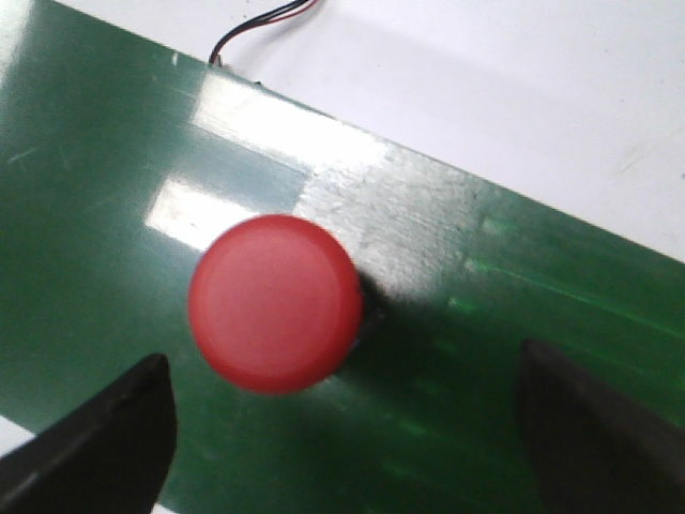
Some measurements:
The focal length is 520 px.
alignment move for the red button?
A: 1.5 cm left and 2.5 cm down
B: 1.5 cm left and 2.5 cm up
B: 1.5 cm left and 2.5 cm up
